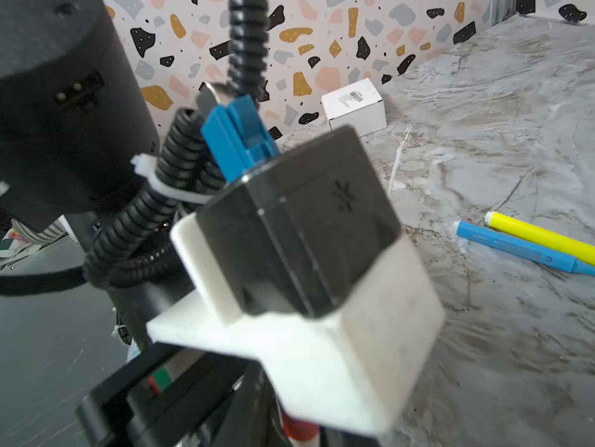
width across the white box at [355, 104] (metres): 0.09
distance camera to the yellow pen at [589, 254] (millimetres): 244
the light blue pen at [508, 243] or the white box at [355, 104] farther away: white box
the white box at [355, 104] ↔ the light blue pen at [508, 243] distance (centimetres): 29
